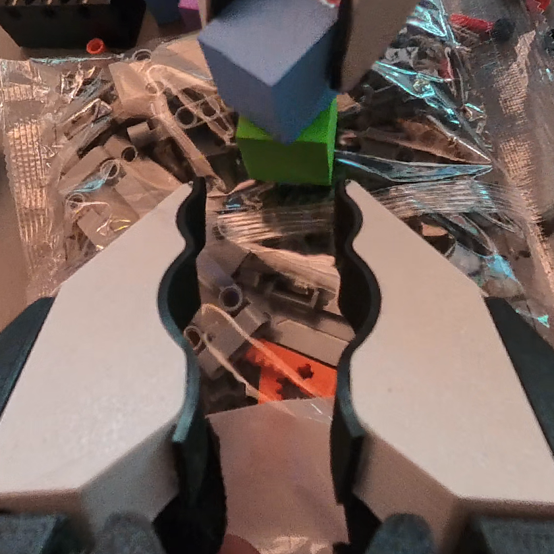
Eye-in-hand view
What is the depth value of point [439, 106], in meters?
0.17 m
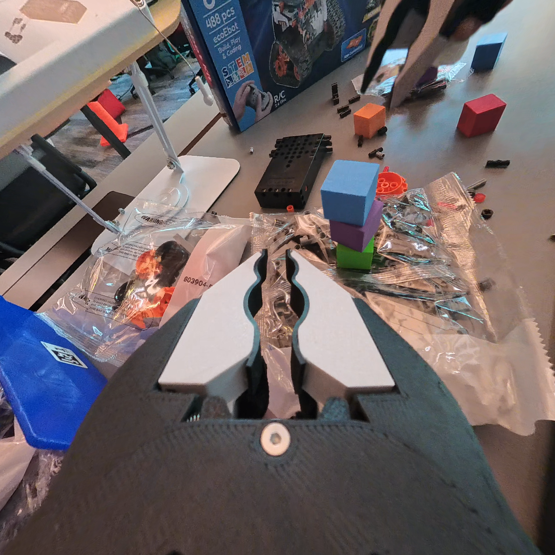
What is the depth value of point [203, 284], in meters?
0.21 m
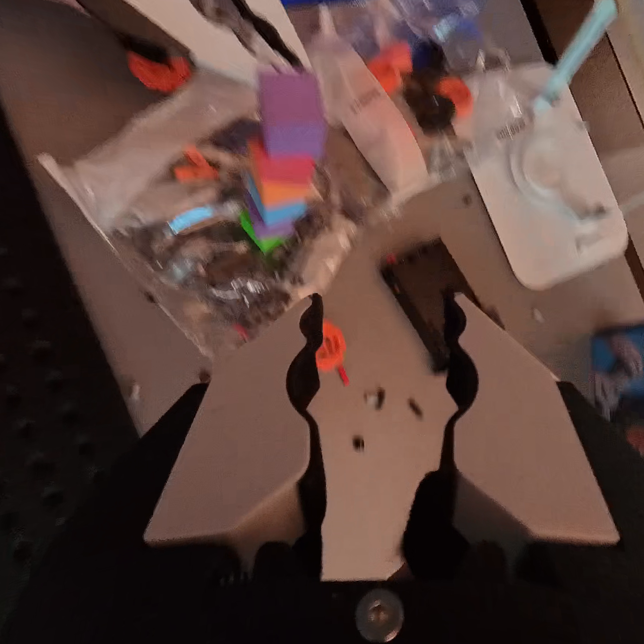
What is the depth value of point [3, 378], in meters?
0.28 m
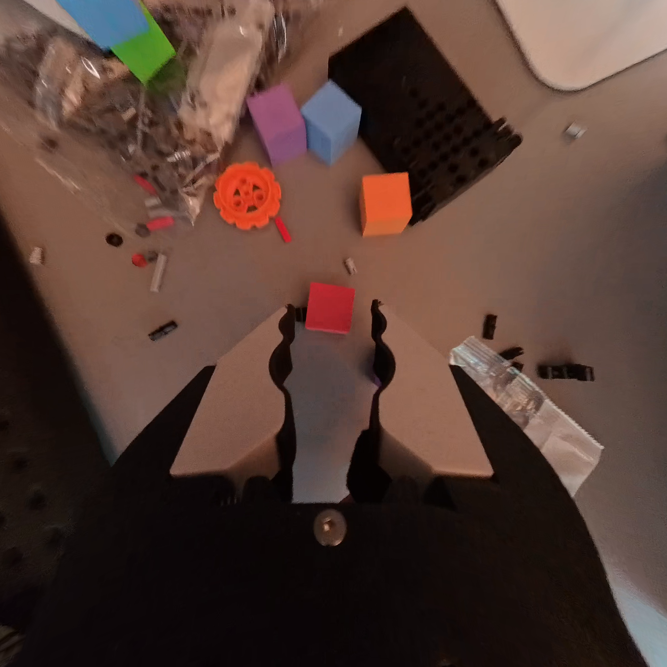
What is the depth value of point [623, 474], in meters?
0.18 m
